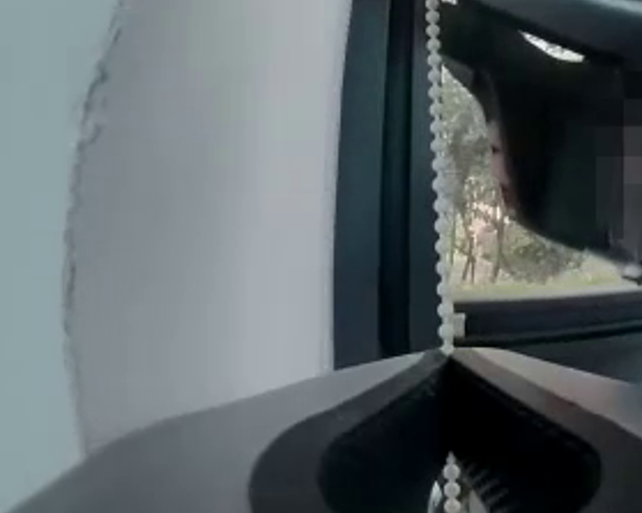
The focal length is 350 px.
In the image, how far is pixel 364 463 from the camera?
7.4cm

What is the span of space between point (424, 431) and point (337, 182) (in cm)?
19.9

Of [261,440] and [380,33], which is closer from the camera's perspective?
[261,440]

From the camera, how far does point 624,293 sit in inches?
10.42

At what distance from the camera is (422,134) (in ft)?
0.932

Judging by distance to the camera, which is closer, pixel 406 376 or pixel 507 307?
pixel 406 376

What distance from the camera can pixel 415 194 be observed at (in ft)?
0.944

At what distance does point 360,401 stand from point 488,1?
113mm

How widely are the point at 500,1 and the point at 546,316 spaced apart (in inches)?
11.66

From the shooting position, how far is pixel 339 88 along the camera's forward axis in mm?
254

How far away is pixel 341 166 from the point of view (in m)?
0.259

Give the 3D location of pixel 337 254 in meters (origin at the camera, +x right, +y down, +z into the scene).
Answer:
(0.012, -0.002, 0.263)

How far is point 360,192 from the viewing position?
26.0 cm

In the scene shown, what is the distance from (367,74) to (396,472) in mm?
265

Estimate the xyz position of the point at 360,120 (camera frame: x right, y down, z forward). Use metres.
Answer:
(0.027, -0.105, 0.257)

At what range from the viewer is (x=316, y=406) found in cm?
8.0

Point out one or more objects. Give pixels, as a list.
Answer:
- bead chain (436,63)
